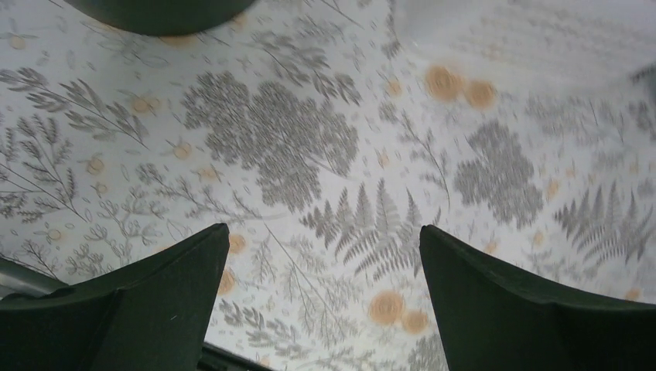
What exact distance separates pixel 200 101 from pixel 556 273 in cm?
43.1

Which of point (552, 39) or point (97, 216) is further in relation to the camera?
point (552, 39)

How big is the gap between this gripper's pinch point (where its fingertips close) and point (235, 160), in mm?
167

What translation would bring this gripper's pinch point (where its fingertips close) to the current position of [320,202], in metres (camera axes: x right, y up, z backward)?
(-0.006, 0.006, -0.164)

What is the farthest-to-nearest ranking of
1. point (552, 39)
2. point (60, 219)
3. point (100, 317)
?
point (552, 39)
point (60, 219)
point (100, 317)

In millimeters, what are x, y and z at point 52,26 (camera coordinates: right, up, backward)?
(-204, 120, -243)

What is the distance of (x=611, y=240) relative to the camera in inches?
15.72

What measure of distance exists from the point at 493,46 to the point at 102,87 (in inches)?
13.46

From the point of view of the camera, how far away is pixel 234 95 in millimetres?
278

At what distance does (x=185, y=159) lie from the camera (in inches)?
11.05

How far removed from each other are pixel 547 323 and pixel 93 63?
31.8cm

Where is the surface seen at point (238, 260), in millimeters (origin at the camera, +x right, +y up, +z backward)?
(-85, -67, -309)

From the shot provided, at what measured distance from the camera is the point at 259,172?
0.296 metres

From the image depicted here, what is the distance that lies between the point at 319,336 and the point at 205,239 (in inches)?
10.28

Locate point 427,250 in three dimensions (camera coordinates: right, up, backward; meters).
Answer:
(0.041, -0.026, -0.140)

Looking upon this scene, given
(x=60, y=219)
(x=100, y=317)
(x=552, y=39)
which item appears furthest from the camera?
(x=552, y=39)

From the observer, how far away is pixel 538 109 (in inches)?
13.40

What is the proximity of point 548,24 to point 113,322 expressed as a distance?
40.4 cm

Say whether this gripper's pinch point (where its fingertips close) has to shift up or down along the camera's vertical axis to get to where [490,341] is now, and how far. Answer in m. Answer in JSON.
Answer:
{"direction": "down", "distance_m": 0.021}

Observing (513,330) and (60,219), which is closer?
(513,330)

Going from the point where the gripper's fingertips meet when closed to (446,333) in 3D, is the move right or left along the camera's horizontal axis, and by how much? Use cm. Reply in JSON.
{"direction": "right", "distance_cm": 4.4}

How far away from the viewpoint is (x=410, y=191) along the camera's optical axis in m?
0.330

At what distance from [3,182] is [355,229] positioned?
0.292m

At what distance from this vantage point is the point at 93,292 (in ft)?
0.241

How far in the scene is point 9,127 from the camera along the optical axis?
9.86 inches

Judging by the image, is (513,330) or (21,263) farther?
(21,263)

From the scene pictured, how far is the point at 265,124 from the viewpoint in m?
0.288
